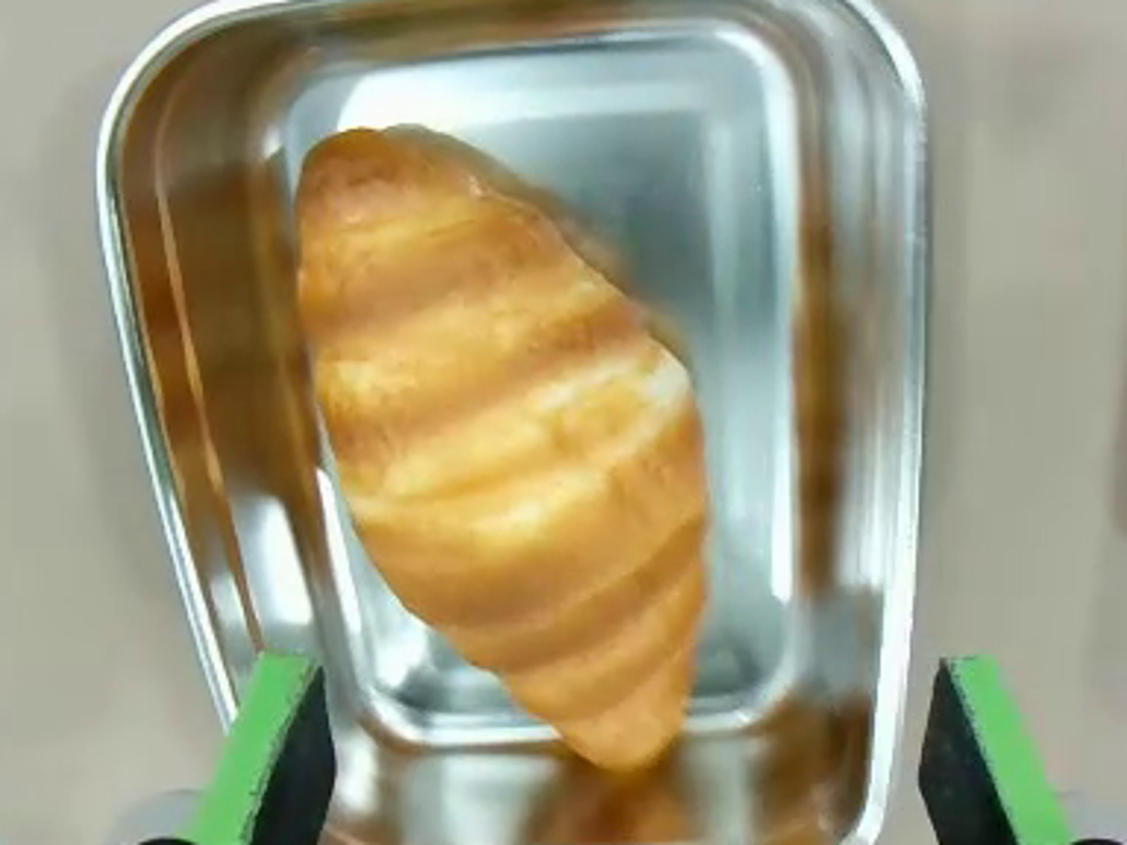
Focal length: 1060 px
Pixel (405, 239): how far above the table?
0.032 m
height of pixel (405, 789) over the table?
0.026 m
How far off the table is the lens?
0.209 m
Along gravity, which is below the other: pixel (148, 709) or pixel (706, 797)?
pixel (148, 709)
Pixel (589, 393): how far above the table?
0.039 m
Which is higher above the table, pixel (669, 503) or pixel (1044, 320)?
pixel (669, 503)
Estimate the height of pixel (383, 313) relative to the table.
0.037 m
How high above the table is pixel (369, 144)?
0.018 m
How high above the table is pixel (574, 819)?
0.033 m
